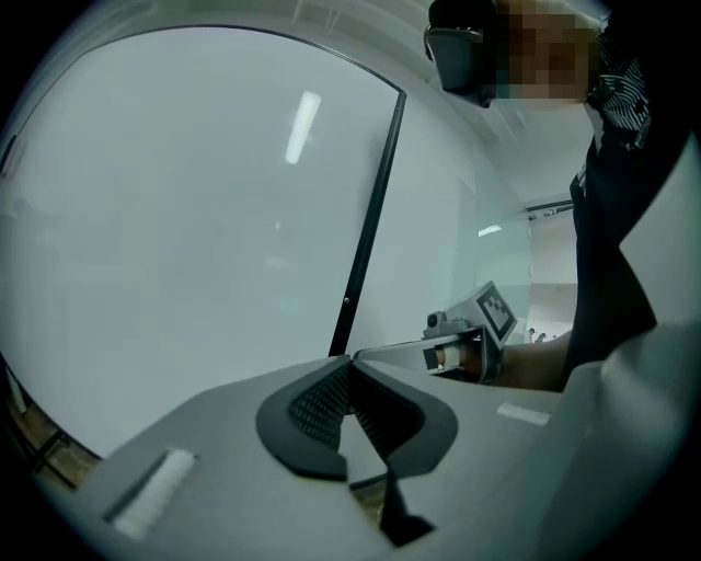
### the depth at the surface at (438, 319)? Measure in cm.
About 19.9 centimetres from the camera.

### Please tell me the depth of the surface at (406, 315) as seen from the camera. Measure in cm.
The surface at (406, 315) sits about 73.8 centimetres away.

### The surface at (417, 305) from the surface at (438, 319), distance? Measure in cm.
It's about 61.1 centimetres.

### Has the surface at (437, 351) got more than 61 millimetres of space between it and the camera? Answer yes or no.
yes

